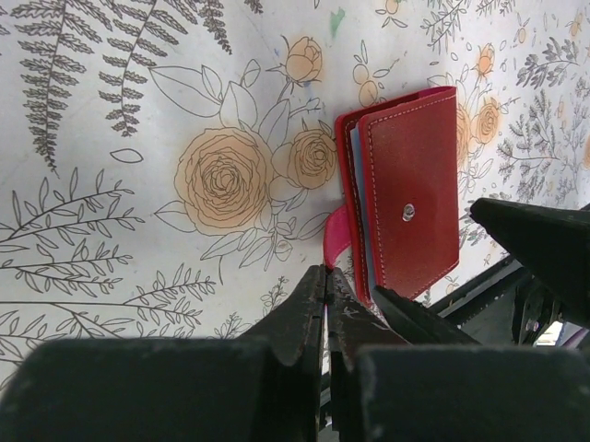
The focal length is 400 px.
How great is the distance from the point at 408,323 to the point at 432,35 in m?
0.148

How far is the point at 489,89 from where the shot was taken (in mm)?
243

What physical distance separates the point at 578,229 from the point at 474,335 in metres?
0.183

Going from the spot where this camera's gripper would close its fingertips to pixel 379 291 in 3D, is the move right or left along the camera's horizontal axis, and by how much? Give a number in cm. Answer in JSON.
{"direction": "right", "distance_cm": 2.5}

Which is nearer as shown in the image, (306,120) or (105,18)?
(105,18)

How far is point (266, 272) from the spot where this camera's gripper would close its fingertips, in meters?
0.032

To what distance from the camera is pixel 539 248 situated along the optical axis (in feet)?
0.563

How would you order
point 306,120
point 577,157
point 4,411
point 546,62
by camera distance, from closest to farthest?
point 4,411, point 306,120, point 546,62, point 577,157

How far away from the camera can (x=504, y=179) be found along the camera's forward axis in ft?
0.923

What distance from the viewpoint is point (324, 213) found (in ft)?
0.602

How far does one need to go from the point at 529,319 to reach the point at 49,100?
397 millimetres

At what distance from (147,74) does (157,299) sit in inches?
2.99

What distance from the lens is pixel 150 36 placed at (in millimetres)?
125

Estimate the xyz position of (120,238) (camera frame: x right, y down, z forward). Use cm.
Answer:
(-5.6, 0.6, 13.4)

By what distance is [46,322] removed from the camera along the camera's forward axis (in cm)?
12.6

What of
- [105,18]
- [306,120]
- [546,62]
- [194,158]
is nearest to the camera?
[105,18]

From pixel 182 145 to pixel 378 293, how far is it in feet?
0.315

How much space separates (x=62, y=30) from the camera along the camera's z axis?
0.112m

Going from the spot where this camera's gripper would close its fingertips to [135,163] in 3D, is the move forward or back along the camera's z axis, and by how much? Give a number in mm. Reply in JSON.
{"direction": "back", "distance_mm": 18}

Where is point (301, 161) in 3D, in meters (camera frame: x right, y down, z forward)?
(0.003, -0.025, 0.169)

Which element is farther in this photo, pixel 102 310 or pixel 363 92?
pixel 363 92

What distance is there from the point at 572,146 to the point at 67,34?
399 mm

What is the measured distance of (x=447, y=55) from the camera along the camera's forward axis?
0.211 meters

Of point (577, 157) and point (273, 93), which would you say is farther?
point (577, 157)

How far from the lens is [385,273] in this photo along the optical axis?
0.192 m

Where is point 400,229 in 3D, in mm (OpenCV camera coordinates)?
(52, 4, 192)

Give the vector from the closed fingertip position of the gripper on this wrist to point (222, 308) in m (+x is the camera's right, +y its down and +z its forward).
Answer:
(-0.040, 0.015, 0.014)
